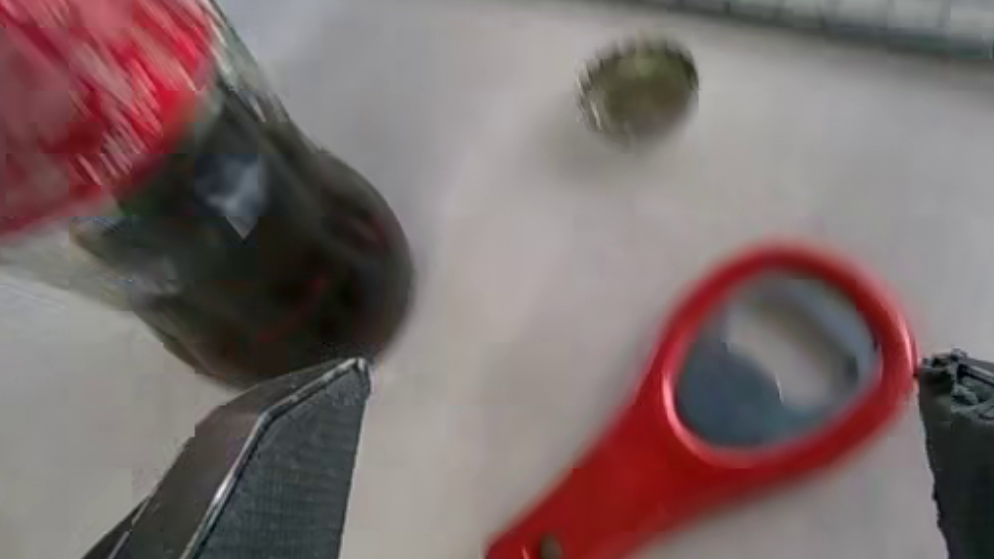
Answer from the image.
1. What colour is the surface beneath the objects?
Pale greyish white
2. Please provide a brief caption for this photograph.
Gripper above a bottle opener, bottle and cap
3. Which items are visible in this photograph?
The photograph shows a bottle of dark liquid with a red label, a red bottle opener, a metal bottle cap and two dark gripper fingers.
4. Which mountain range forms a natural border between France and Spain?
The Pyrenees form a natural border between France and Spain.
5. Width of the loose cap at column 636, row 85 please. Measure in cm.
2.9 centimeters
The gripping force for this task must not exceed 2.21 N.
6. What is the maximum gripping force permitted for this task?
2.21 N
